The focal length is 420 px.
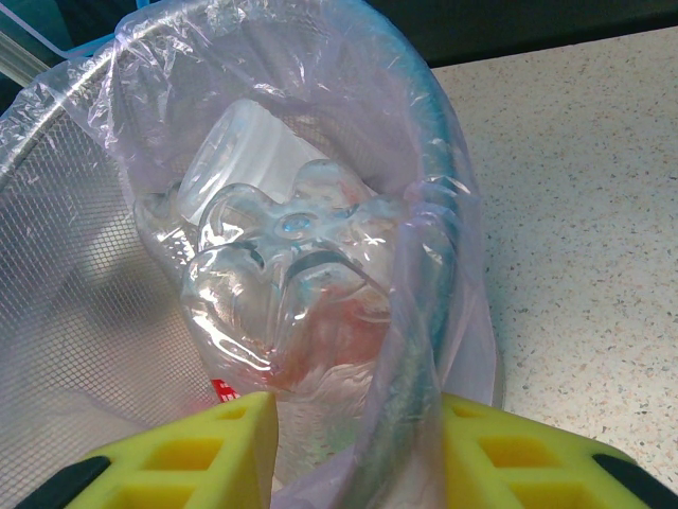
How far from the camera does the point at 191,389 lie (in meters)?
0.28

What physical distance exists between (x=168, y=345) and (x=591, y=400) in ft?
0.98

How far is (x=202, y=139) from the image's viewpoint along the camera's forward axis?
237 mm

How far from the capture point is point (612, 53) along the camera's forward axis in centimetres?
39.0

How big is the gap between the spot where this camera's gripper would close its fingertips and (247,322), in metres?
0.09

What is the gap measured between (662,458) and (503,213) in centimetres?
21.3

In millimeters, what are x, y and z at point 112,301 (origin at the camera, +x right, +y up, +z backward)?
(-143, -27, -259)

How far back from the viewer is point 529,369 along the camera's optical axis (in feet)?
1.05

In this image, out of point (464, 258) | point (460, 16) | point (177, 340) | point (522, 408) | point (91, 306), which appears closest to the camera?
point (464, 258)

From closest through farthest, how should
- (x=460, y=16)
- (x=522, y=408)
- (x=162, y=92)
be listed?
1. (x=162, y=92)
2. (x=522, y=408)
3. (x=460, y=16)

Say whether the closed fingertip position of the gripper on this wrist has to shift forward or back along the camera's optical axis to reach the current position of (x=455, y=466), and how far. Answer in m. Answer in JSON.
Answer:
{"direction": "back", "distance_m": 0.027}

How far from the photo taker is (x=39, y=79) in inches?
8.39

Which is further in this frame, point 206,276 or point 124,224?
point 124,224

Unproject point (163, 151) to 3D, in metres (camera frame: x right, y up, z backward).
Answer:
(-0.104, 0.063, -0.243)

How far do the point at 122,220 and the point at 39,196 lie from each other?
4.5cm

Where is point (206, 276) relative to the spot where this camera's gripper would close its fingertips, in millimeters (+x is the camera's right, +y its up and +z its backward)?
(-58, 27, -82)

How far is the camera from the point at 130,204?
10.18 inches

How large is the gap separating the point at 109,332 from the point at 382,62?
0.23 metres

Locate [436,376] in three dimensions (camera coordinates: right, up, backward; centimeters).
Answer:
(1.7, -2.1, -7.4)

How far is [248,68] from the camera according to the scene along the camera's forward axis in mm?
202

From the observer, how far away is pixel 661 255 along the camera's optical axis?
1.016 ft

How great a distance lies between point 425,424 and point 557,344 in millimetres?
292

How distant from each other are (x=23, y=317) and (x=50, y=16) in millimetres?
565

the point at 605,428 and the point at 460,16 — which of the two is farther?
the point at 460,16

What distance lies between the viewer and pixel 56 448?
0.21 meters

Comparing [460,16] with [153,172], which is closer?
[153,172]

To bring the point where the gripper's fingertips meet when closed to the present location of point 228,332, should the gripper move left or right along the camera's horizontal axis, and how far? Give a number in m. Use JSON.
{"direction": "left", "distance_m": 0.047}
